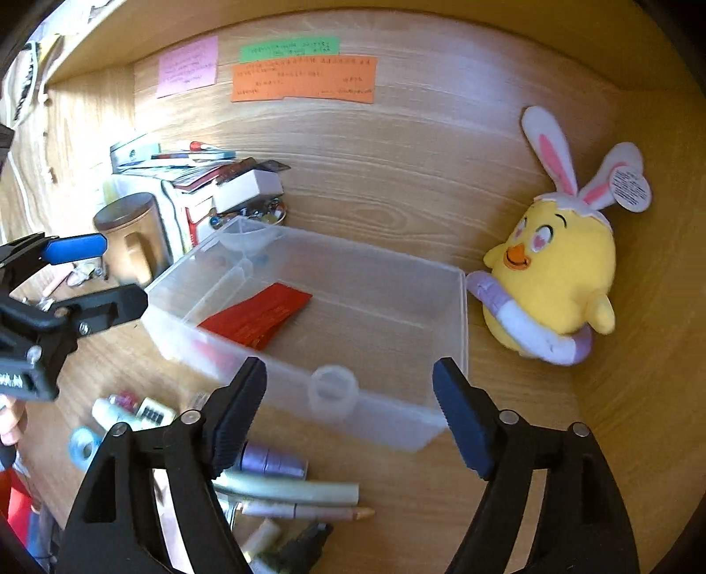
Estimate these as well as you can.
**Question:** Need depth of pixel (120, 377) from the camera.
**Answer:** 19.2 cm

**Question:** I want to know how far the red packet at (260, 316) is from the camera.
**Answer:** 25.1 cm

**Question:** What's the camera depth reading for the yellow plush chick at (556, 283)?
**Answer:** 18.5 cm

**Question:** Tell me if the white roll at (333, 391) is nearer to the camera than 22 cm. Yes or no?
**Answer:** yes

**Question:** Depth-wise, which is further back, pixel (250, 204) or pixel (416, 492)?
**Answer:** pixel (250, 204)

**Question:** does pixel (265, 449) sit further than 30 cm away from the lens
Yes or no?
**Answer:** no

